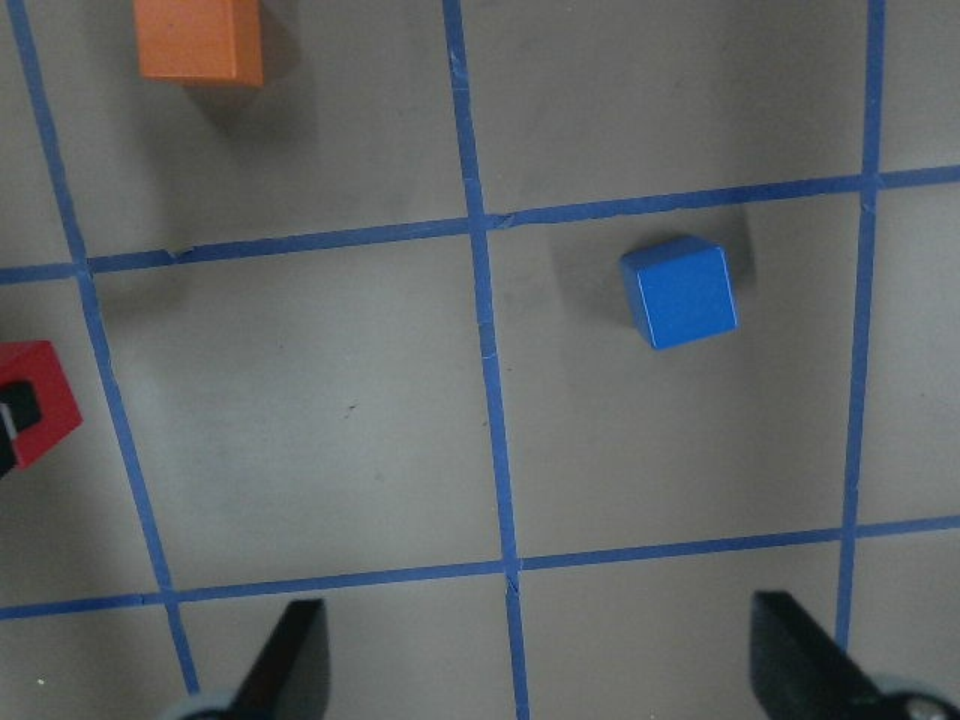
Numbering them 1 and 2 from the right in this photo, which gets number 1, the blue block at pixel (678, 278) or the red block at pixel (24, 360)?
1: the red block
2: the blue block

2

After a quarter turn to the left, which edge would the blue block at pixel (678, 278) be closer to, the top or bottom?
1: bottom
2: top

2

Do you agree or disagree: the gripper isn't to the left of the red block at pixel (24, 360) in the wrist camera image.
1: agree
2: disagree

1

